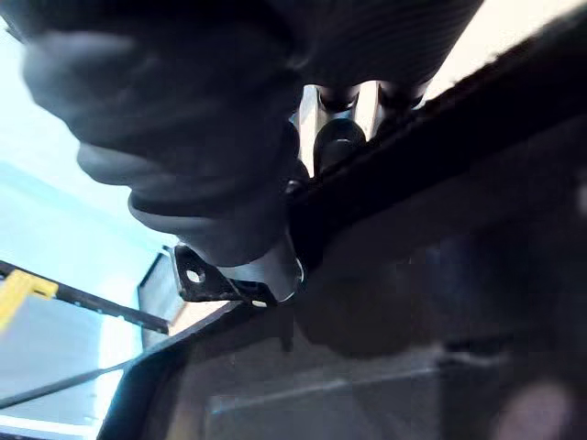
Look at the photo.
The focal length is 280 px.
does the surface at (338,405) sit further than 0.2 metres away from the lens
(yes/no) no
Find the distance between the surface at (422,252) and the camera. Measure in m. Around 0.107 metres.
Compute the depth of the surface at (396,258) in camera coordinates. Measure in m. It's about 0.113 metres away.
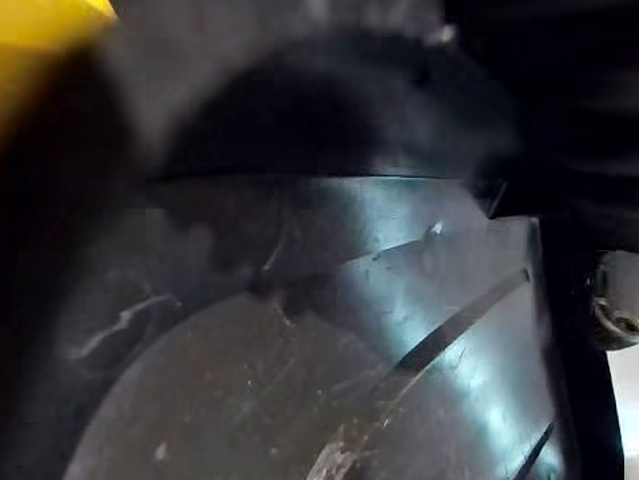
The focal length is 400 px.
does the surface at (253,409) sit further than 0.1 metres away from the lens
(yes/no) no
Find the distance between the surface at (514,155) and the camera. Measure in m. Around 0.087 metres.
Compute the depth of the surface at (340,211) in camera coordinates. Measure in m. It's about 0.079 metres away.
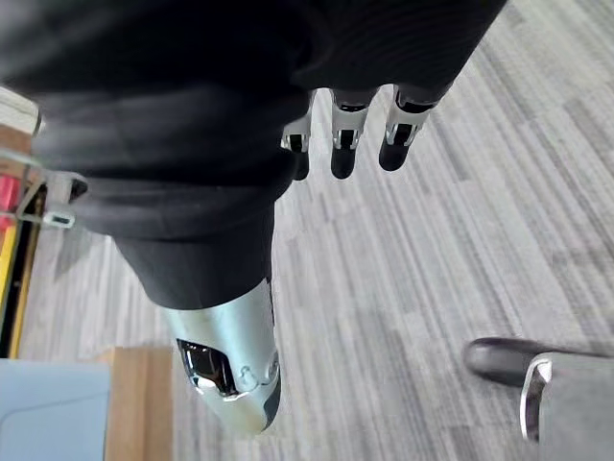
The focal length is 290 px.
does the surface at (529,146) sit further than 0.3 metres away from the lens
(yes/no) yes
Find the distance between the surface at (200,221) and the camera. Measure in m. Around 0.056 metres.
Compute the depth of the surface at (490,230) in camera coordinates. Measure in m. It's about 0.544 metres away.
